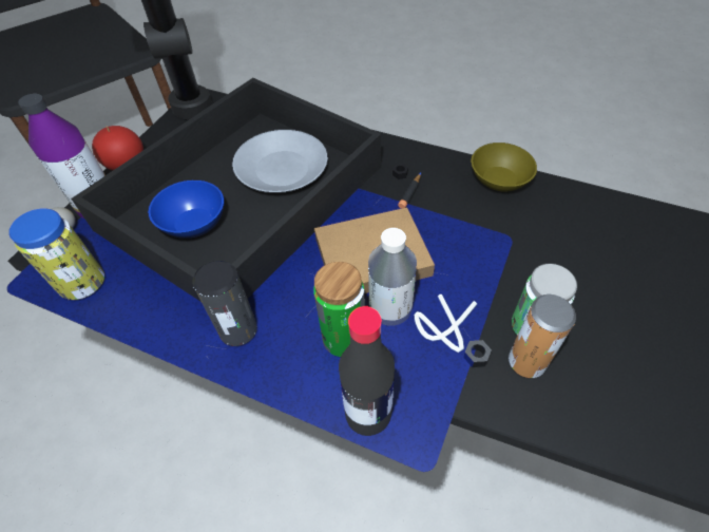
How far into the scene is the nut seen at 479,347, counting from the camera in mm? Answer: 678 mm
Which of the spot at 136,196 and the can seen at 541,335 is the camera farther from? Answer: the spot at 136,196
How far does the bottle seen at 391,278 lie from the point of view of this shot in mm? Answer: 625 mm
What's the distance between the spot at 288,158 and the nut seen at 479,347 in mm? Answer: 501 mm
